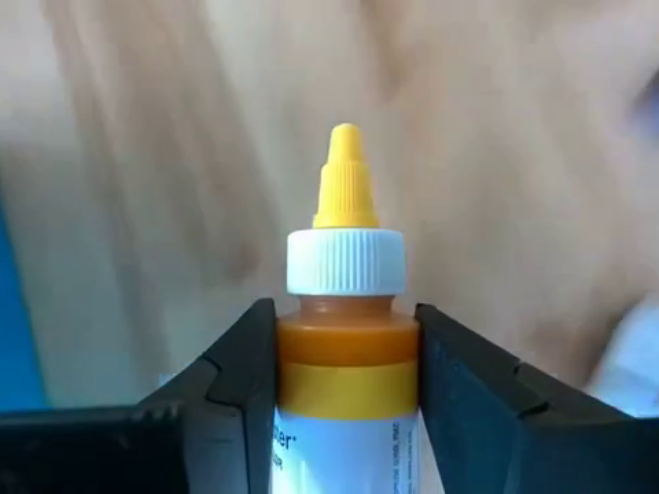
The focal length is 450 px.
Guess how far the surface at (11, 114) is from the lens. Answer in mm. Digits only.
147

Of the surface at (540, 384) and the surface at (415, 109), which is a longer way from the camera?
surface at (415, 109)

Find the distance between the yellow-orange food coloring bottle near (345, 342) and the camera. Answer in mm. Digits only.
87

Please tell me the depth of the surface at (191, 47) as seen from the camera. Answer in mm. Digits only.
144

